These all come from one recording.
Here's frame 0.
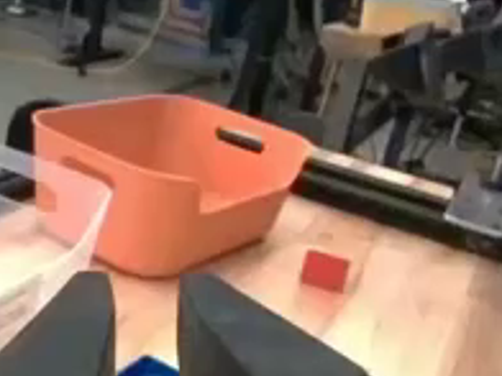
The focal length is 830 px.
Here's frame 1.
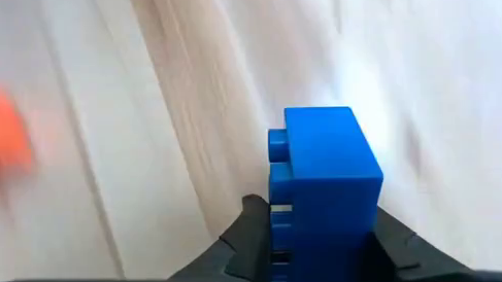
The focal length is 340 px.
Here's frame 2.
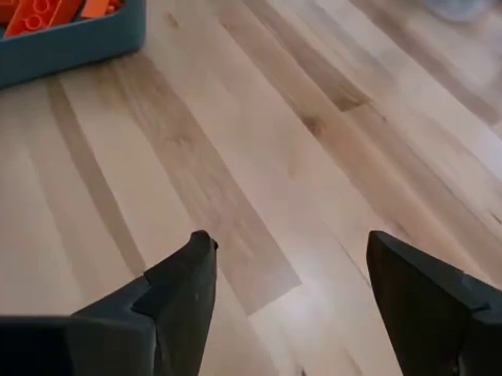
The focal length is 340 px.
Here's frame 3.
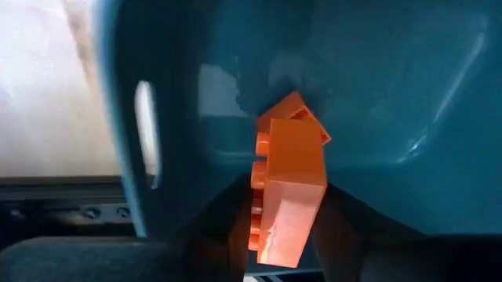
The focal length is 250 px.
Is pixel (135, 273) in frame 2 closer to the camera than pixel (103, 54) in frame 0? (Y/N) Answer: Y
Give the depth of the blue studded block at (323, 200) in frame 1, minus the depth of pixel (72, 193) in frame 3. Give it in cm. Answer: -11.1 cm
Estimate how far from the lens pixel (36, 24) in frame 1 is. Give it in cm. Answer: 17.4 cm
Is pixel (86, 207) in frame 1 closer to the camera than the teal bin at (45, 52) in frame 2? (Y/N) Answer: Y
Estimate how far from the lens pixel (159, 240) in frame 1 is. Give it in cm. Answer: 15.5 cm
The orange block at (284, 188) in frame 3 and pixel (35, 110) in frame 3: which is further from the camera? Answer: Pixel (35, 110) in frame 3
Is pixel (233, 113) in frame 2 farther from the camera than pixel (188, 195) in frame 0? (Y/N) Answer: N
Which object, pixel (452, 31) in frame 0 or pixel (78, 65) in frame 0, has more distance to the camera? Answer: Pixel (78, 65) in frame 0
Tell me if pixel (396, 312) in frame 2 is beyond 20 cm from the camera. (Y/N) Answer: N
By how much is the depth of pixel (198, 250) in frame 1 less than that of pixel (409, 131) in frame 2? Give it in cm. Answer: 17.6 cm
